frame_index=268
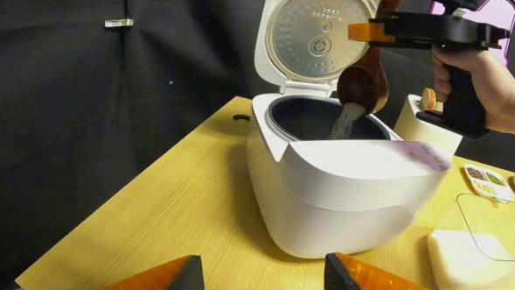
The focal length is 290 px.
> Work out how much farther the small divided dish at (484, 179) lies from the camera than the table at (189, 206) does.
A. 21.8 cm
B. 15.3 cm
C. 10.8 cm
B
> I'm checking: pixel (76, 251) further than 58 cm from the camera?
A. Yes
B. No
B
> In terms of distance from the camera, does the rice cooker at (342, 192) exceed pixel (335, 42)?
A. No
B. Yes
A
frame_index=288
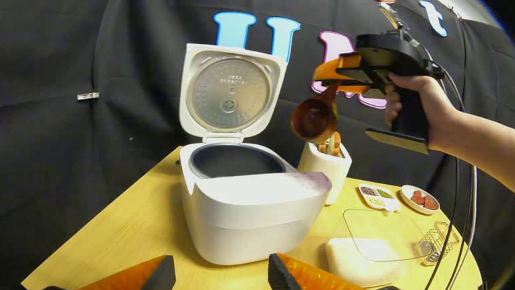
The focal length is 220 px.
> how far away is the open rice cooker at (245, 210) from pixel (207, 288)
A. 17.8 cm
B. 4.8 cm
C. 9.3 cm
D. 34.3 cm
A
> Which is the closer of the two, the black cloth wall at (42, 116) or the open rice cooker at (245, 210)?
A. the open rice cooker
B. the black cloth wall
A
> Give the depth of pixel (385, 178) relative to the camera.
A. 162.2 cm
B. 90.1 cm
B
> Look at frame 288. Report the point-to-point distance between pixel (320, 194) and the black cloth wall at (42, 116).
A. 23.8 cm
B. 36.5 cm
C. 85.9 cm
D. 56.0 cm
C
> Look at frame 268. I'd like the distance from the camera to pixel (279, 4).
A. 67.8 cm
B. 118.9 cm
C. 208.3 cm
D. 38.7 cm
D
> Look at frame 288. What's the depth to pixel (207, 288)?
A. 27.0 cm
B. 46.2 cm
A
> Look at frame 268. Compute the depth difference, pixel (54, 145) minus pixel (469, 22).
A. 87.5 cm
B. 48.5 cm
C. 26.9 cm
B
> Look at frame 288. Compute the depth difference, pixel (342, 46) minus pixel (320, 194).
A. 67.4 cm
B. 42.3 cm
B
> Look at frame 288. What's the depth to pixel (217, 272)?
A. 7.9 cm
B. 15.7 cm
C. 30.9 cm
C
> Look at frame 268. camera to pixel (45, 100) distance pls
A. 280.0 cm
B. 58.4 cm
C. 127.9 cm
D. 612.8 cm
B
